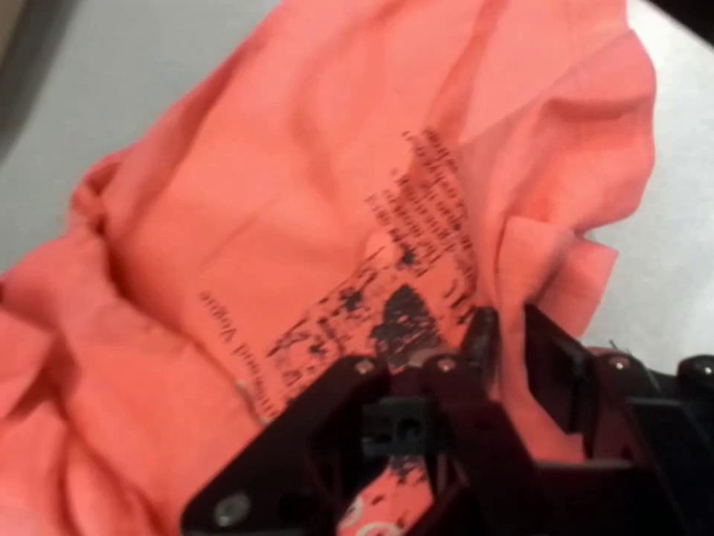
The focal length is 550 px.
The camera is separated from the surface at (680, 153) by 9.2 in.
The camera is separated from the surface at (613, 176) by 6.9 in.
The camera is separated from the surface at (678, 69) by 9.3 in.
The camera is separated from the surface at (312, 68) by 10.0 in.
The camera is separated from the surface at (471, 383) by 4.5 in.
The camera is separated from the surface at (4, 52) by 14.8 in.
